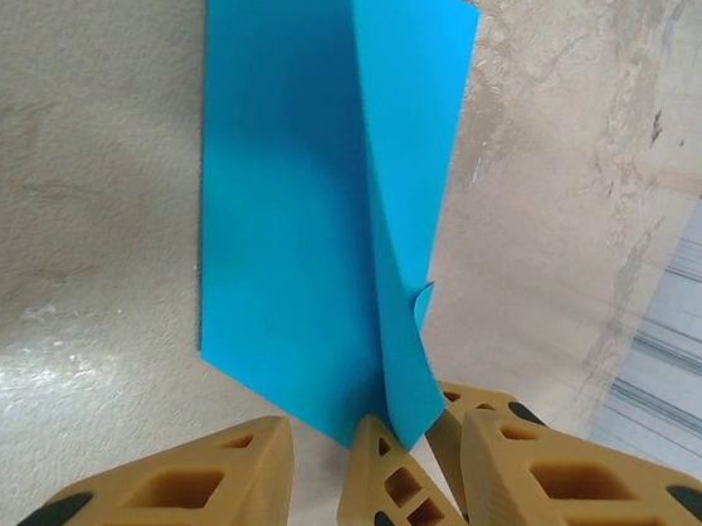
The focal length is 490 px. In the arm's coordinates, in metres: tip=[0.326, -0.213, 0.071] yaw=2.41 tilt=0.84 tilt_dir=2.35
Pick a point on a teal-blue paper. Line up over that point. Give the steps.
Teal-blue paper: pixel (339, 66)
Where the gripper would land: (216, 321)
Error right in the picture ≈ 0.042 m
Error up in the picture ≈ 0.058 m
Picture right, in the arm's axes = (cos(yaw), sin(yaw)) = (cos(2.41), sin(2.41)) = (-0.744, 0.668)
Picture up, in the arm's axes = (-sin(yaw), cos(yaw)) = (-0.668, -0.744)
Move = error right × picture right + error up × picture up = 0.042 × (-0.744, 0.668) + 0.058 × (-0.668, -0.744) = (-0.070, -0.015) m
Target = tip + move = (0.326, -0.213) + (-0.070, -0.015) = (0.256, -0.228) m
Distance to move = √((-0.070)² + (-0.015)²) = 0.072 m
Lined up already (within 0.02 m)? 0.072 ≥ 0.02, so no
